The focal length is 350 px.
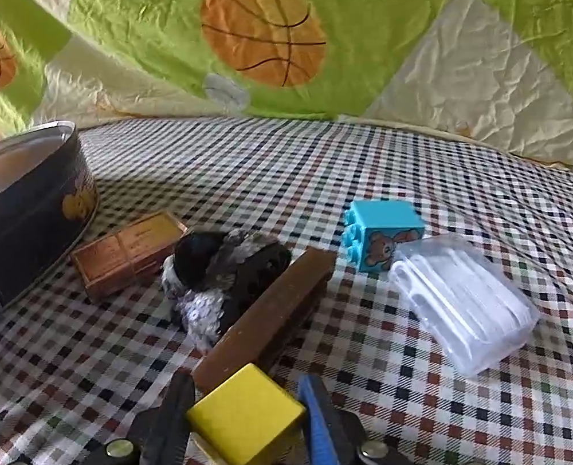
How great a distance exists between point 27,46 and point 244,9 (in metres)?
0.391

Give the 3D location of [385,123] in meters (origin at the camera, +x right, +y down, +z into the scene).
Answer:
(0.132, -0.145, 0.438)

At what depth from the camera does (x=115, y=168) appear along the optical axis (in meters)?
0.354

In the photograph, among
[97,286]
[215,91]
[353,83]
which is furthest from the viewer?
[215,91]

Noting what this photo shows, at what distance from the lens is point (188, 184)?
1.000ft

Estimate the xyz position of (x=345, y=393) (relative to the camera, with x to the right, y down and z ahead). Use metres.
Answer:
(0.026, 0.066, 0.136)

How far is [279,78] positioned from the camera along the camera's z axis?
426 mm

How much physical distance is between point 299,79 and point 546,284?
35.6 cm

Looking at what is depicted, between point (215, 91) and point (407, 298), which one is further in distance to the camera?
point (215, 91)

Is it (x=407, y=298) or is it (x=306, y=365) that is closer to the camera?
(x=306, y=365)

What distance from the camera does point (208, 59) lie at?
0.425 m

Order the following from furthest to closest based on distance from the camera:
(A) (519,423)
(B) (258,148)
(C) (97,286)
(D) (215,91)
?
(D) (215,91) → (B) (258,148) → (C) (97,286) → (A) (519,423)

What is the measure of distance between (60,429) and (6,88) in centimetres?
65.1

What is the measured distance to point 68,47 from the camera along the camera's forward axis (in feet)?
1.428

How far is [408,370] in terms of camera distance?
14.6 centimetres

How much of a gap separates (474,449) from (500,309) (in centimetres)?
7.1

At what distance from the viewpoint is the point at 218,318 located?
0.138 metres

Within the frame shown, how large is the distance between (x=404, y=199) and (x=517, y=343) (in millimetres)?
158

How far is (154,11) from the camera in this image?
0.383 meters

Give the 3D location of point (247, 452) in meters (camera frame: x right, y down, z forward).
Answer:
(-0.010, 0.060, 0.083)

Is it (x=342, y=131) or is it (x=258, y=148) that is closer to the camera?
(x=258, y=148)

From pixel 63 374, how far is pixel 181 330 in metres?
0.065

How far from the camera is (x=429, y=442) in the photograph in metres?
0.115
